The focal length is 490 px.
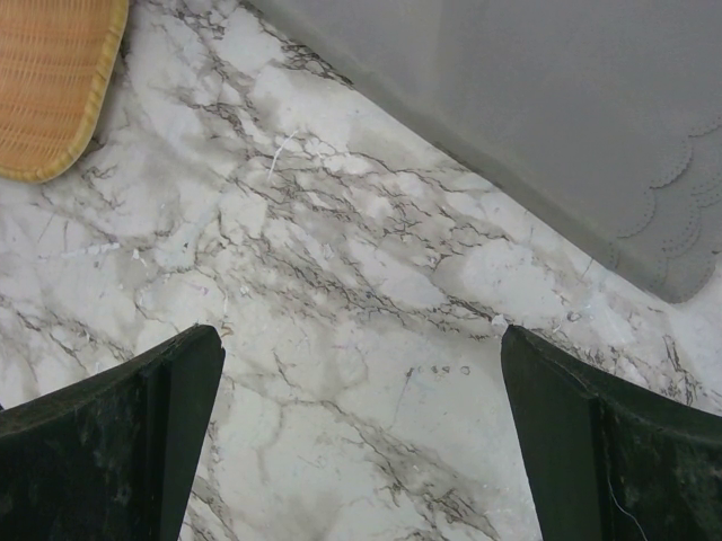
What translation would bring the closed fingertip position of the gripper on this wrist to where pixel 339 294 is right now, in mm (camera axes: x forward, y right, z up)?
(184, -14, 3)

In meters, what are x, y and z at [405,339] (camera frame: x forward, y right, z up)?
(0.317, 0.029, -0.045)

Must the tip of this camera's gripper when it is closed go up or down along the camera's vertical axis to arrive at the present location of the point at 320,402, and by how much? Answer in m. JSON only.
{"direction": "down", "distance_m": 0.069}

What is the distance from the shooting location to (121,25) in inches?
15.86

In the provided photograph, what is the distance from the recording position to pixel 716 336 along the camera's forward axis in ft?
0.868

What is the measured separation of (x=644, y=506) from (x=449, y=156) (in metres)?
0.275

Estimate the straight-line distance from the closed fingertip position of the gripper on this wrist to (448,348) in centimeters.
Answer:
17.1

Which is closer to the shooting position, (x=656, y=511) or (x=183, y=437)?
(x=656, y=511)

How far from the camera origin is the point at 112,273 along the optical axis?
39.2cm

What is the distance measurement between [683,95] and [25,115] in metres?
0.498

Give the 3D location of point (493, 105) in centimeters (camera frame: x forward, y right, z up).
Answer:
(29.7, 8.1, 10.1)

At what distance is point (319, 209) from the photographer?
345 mm

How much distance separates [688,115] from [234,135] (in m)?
0.300

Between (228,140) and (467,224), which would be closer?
(467,224)

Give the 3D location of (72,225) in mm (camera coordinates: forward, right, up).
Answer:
(409, -238, 37)

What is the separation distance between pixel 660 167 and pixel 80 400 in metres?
0.298

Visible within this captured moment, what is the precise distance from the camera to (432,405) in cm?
30.7

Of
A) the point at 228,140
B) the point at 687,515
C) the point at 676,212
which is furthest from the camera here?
the point at 228,140

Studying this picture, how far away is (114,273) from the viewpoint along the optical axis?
392 millimetres

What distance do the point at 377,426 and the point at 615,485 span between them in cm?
25.0

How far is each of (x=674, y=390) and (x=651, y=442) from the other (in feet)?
0.810

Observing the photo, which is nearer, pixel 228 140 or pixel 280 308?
pixel 280 308

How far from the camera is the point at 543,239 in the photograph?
29.8cm

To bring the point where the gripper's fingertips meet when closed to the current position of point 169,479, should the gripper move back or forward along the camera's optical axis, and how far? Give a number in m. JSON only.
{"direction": "back", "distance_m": 0.035}

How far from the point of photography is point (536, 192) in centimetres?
28.6

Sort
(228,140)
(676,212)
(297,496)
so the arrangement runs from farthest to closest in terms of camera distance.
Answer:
(228,140), (297,496), (676,212)

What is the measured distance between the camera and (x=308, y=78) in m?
0.359
